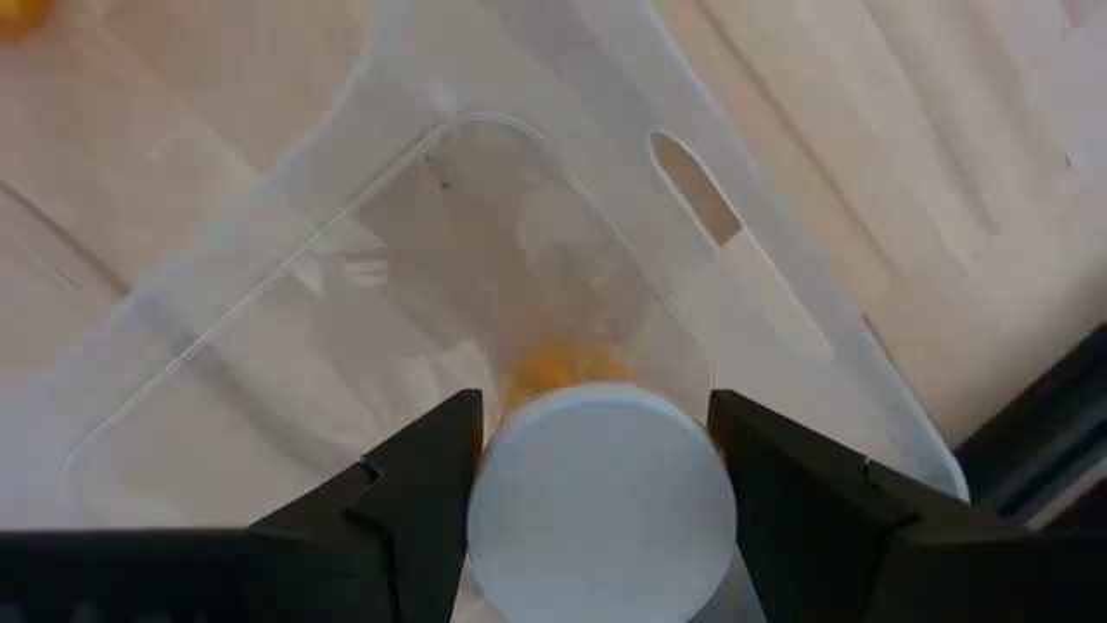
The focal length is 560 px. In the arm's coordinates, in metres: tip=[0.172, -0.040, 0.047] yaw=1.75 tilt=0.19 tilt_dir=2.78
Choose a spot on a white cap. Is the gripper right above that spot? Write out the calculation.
White cap: pixel (606, 516)
Spot straight below the gripper: (603, 409)
Error right in the picture: about -0.005 m
Error up in the picture: about -0.008 m
Picture right, in the arm's axes = (cos(yaw), sin(yaw)) = (cos(1.75), sin(1.75)) = (-0.178, 0.984)
Picture up, in the arm's axes = (-sin(yaw), cos(yaw)) = (-0.984, -0.178)
Move = error right * picture right + error up * picture up = -0.005 * (-0.178, 0.984) + (-0.008) * (-0.984, -0.178) = (0.009, -0.003) m
Target = tip + move = (0.172, -0.040) + (0.009, -0.003) = (0.181, -0.043) m
Distance to move = sqrt(0.009^2 + (-0.003)^2) = 0.009 m
Lined up (within 0.02 m)? 0.009 < 0.02, so yes
